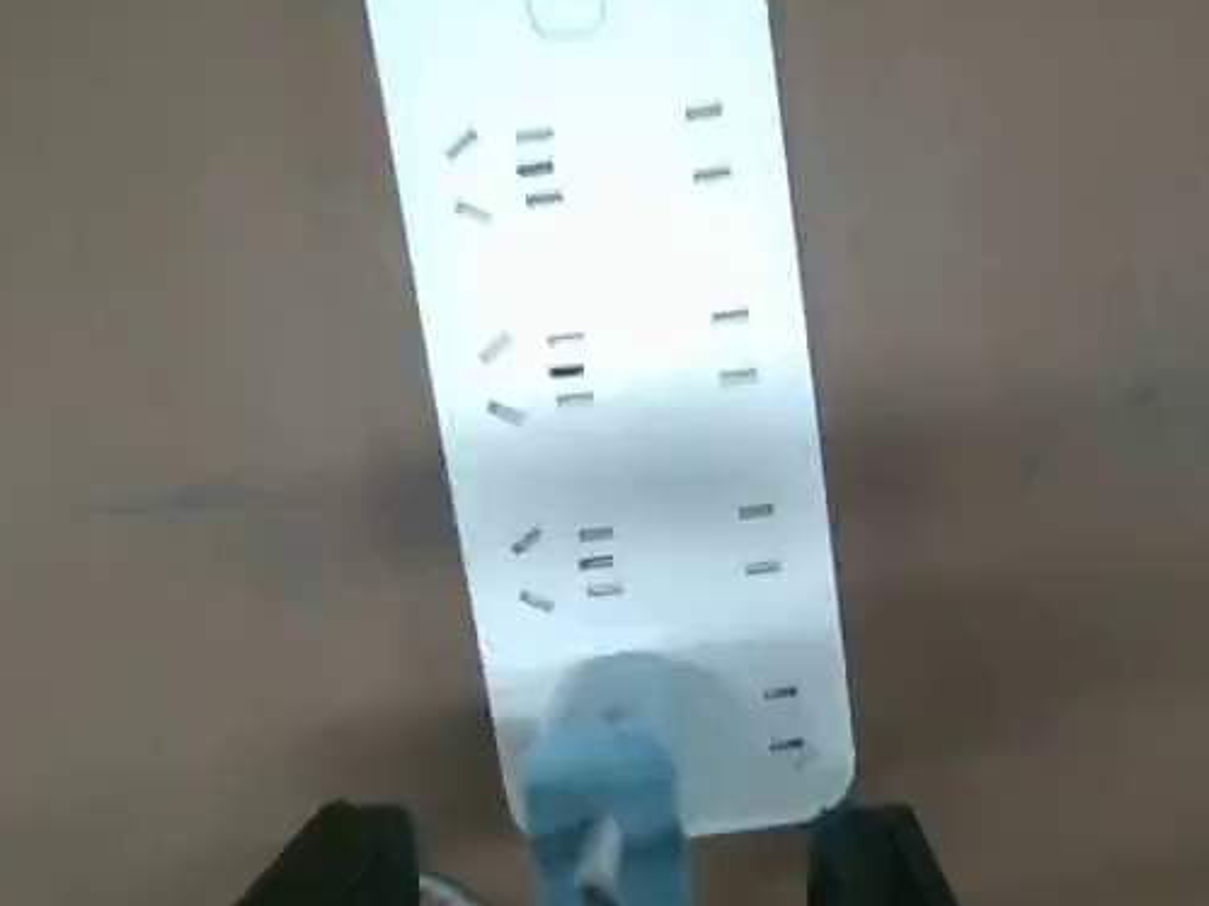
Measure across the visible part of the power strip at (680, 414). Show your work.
Physical size ≈ 8.1 cm
Edges: (445, 451), (816, 393)
Size in pixels = √((816 − 445)² + (451 − 393)²) = 376 px
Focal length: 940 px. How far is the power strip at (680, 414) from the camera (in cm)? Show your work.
Depth = focal length × physical size / size in pixels = 940 × 8.1 / 376 = 20.2 cm
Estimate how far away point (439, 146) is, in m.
0.192
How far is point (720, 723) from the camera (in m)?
0.212
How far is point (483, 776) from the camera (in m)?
0.238
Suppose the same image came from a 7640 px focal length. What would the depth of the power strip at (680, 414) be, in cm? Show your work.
Depth = focal length × physical size / size in pixels = 7640 × 8.1 / 376 = 164.6 cm
